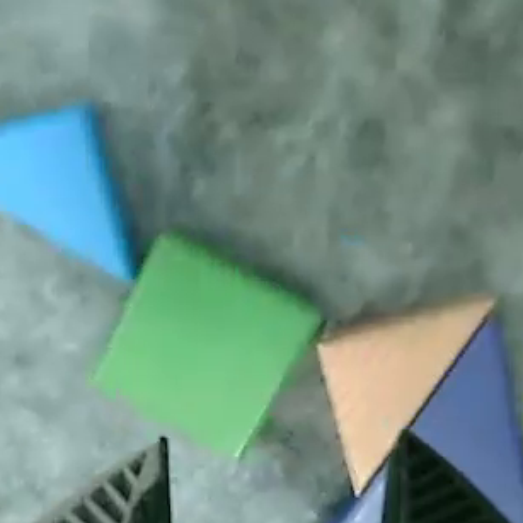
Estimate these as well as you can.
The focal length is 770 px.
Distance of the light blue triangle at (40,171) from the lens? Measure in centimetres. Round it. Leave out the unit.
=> 14
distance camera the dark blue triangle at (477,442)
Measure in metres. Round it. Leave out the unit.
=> 0.15
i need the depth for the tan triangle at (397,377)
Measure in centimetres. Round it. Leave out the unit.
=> 15
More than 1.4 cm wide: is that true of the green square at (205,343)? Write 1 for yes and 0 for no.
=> 1
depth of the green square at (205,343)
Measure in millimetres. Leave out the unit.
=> 147
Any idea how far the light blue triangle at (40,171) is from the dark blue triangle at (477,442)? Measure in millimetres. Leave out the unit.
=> 96
